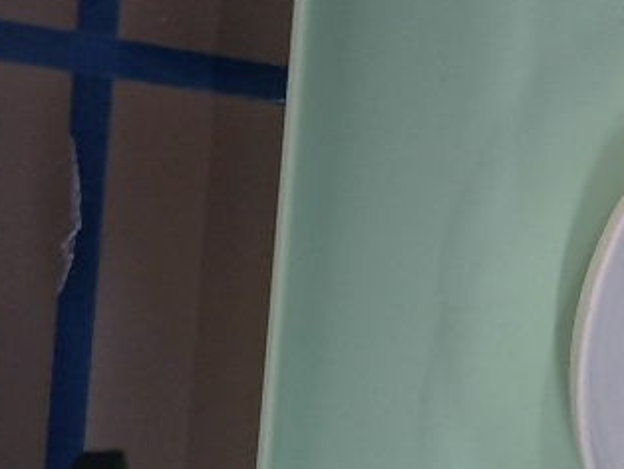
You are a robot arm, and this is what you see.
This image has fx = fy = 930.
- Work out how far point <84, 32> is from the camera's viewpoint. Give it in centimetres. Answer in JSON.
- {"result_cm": 23.4}
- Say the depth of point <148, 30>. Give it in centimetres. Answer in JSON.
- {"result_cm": 23.9}
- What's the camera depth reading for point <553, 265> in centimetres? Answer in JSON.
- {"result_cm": 29.0}
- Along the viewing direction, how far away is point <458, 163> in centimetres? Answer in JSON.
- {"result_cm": 27.3}
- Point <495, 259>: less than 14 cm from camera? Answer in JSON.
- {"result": false}
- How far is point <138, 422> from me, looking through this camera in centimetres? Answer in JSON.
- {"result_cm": 25.5}
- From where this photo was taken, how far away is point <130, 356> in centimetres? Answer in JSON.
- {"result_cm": 25.1}
